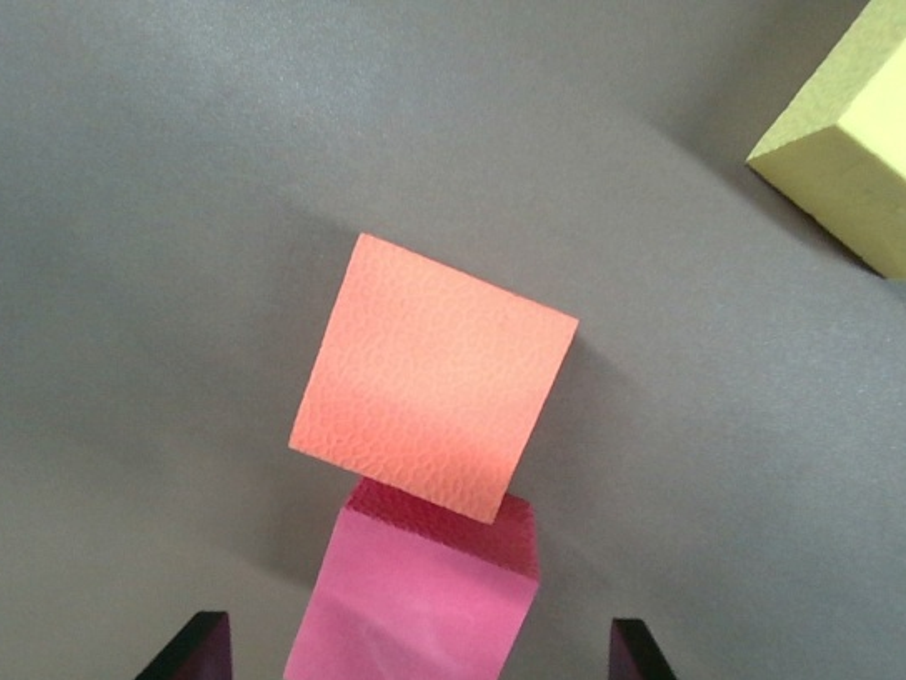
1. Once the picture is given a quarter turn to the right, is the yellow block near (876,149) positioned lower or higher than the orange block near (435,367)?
lower
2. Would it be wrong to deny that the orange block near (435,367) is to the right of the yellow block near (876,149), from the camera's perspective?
no
